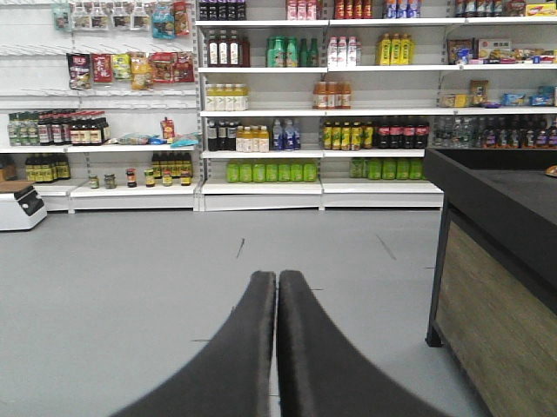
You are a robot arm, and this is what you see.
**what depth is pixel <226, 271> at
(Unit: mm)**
2209 mm.

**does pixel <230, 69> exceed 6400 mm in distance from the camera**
No.

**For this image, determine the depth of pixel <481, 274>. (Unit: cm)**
122.8 cm.

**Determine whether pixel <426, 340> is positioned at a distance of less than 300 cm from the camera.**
Yes.

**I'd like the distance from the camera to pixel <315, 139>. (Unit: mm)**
3387 mm.

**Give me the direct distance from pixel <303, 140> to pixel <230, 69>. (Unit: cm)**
82.3 cm.

